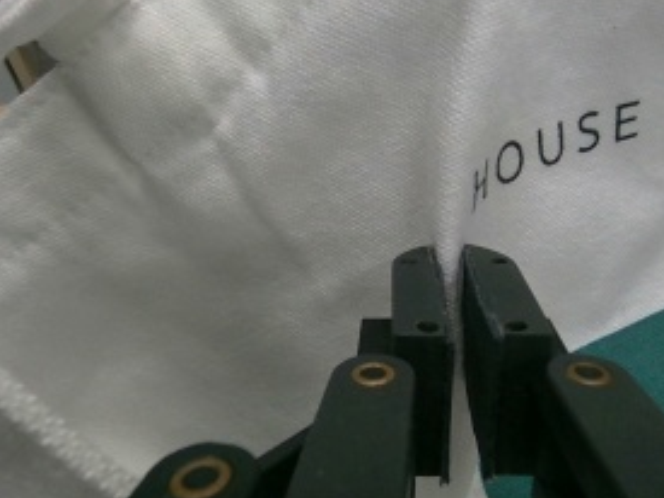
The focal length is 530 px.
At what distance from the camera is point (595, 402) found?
60 mm

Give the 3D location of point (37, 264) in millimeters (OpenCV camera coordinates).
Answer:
(-67, 4, 129)

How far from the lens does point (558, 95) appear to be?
135mm

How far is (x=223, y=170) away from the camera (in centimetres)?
12.7

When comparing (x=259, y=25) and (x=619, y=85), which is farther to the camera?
(x=619, y=85)

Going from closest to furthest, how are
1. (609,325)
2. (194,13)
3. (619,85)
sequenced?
(194,13) < (619,85) < (609,325)

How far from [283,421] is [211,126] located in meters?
0.095

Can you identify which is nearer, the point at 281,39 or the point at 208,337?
the point at 281,39

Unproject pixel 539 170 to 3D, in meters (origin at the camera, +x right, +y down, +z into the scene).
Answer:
(0.060, -0.023, 0.145)

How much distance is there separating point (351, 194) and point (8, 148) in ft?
0.240

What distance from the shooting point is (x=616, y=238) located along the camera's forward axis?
16.1cm

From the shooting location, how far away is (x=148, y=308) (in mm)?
148

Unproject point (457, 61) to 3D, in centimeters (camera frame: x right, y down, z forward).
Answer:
(2.6, -3.9, 10.7)

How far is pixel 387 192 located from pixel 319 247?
2.4 centimetres

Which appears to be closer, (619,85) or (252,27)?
(252,27)

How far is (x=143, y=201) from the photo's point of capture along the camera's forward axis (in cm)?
13.1

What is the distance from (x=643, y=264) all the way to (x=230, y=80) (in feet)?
0.468

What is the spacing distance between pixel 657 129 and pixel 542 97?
0.054 m

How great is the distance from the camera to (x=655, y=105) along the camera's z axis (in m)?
0.151

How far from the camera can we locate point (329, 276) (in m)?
0.144

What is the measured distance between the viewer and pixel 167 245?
0.453 ft

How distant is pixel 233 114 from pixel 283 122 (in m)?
0.011

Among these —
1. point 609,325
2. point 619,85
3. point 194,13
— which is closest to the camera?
point 194,13
